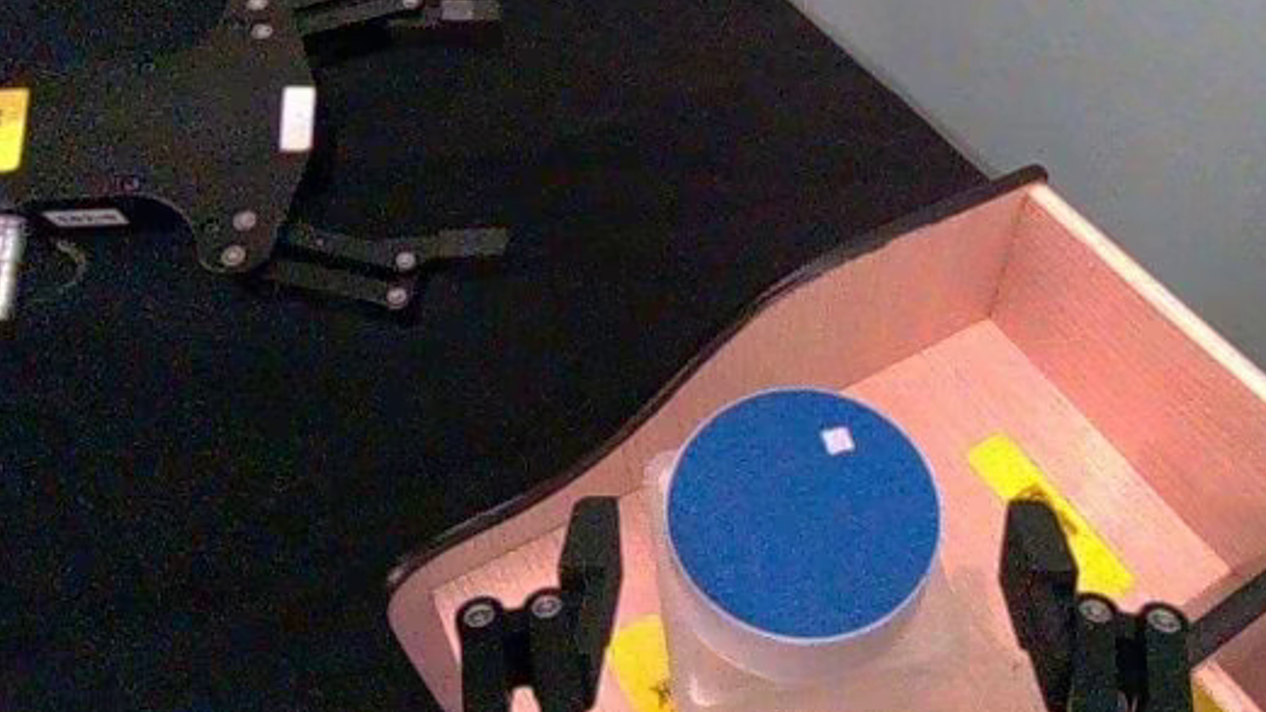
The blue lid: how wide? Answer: approx. 4.9 centimetres
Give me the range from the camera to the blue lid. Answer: approx. 17.0 centimetres
